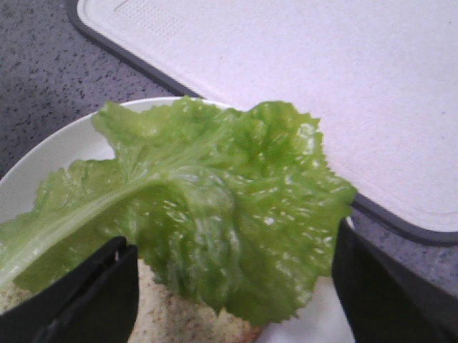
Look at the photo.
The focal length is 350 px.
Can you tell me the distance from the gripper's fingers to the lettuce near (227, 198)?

~1.2 inches

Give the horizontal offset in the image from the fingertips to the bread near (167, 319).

left 1.1 inches

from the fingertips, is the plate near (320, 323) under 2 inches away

no

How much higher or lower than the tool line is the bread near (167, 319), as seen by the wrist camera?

down 1.6 inches

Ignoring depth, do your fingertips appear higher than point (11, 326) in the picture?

yes

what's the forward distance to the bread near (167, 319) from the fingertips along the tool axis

~0.6 inches

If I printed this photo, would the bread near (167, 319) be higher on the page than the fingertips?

no

